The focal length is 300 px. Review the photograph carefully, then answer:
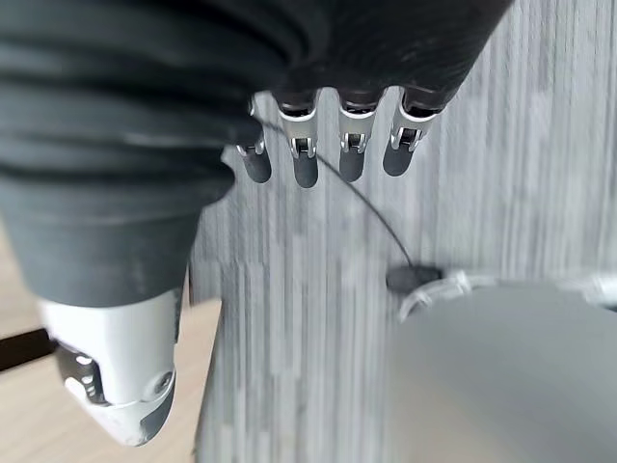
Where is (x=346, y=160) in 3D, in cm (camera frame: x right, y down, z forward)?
(3.1, -5.2, 18.1)

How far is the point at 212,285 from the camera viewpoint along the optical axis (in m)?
0.725

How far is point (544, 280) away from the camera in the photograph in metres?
0.546

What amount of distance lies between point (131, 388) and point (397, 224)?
58.6cm

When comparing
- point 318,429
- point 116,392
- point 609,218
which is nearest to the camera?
point 116,392

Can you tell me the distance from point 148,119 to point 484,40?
8.0 cm

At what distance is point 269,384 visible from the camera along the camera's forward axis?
711 millimetres

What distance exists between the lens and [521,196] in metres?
0.542

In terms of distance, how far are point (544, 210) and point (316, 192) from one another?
40.9 cm

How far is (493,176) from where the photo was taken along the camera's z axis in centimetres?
55.0

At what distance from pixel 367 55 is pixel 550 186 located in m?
0.632

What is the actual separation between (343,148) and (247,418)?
29.37 inches

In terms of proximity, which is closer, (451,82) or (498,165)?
(451,82)

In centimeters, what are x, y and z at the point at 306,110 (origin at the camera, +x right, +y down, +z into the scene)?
(0.5, -6.3, 13.9)

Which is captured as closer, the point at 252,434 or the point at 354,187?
the point at 354,187

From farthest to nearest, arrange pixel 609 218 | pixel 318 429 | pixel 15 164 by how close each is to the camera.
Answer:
pixel 318 429 > pixel 609 218 > pixel 15 164

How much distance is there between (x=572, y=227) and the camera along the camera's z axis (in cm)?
52.8

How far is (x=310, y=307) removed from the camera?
26.22 inches

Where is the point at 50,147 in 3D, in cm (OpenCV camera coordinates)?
(-3.5, -1.5, 4.4)

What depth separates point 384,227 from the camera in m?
0.608

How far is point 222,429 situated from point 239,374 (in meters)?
0.158

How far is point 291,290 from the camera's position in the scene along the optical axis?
2.210 feet
